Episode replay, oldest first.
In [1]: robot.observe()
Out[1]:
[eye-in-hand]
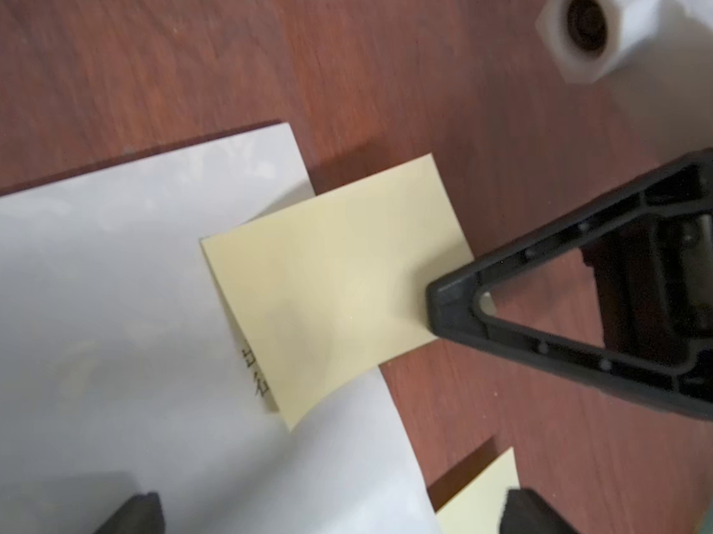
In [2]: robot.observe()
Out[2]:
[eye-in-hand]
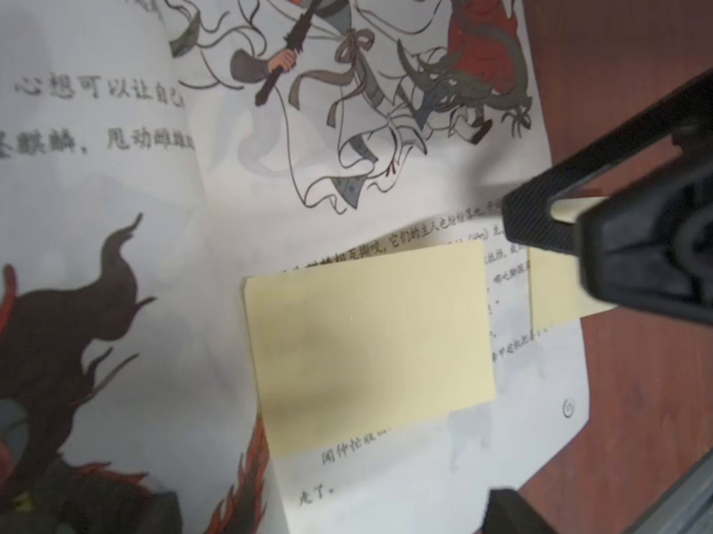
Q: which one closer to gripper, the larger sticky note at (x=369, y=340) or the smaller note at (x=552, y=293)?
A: the larger sticky note
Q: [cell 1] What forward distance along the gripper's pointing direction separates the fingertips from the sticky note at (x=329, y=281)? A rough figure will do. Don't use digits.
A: five centimetres
